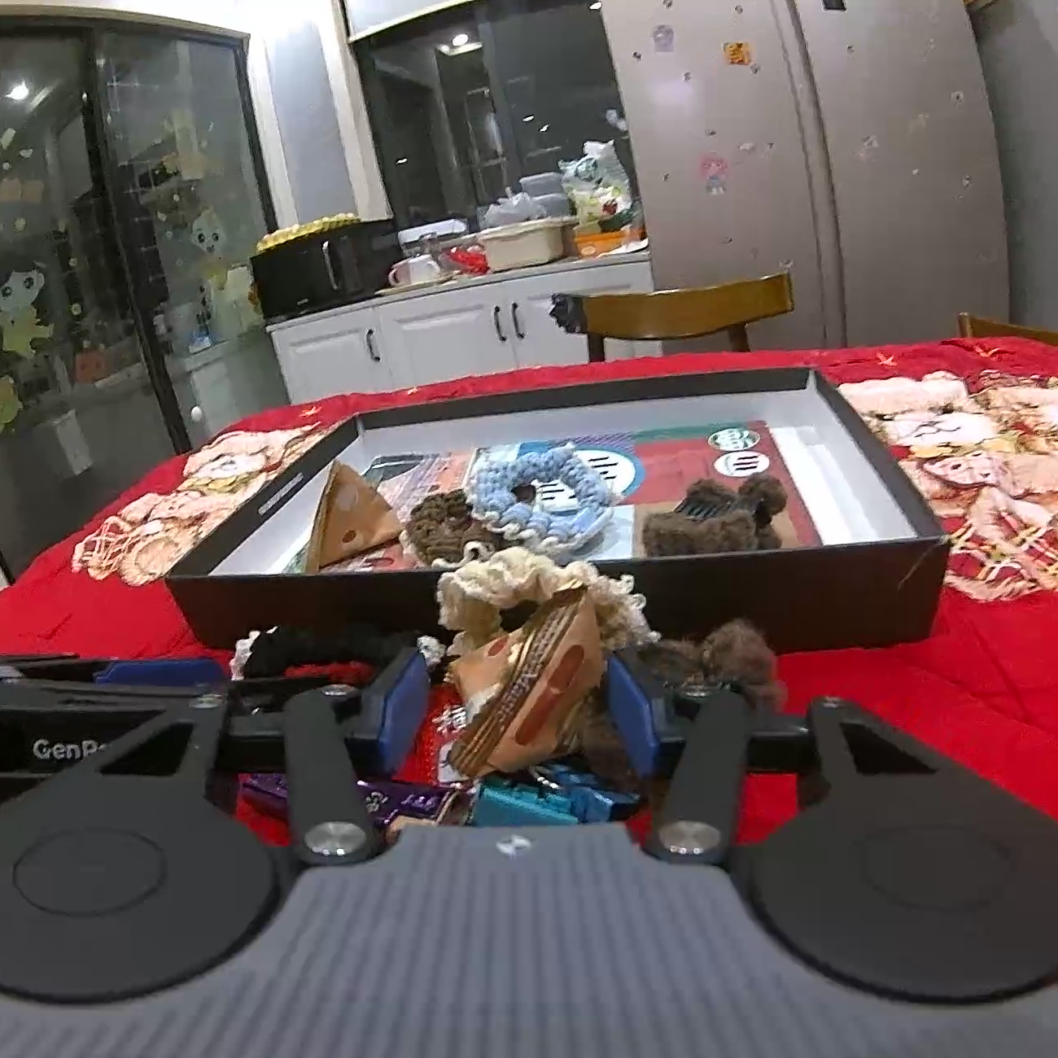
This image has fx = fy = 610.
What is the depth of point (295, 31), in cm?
176.7
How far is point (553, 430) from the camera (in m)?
0.39
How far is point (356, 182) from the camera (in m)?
2.06
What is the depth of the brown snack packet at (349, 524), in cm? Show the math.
Physical size ≈ 4.3 cm
Edges: (315, 514), (394, 539)
Size in the image = √((394 - 315)² + (539 - 514)²) = 83 px
Distance from the camera = focal length × physical size / size in the image = 610 × 4.3 / 83 = 31.6 cm
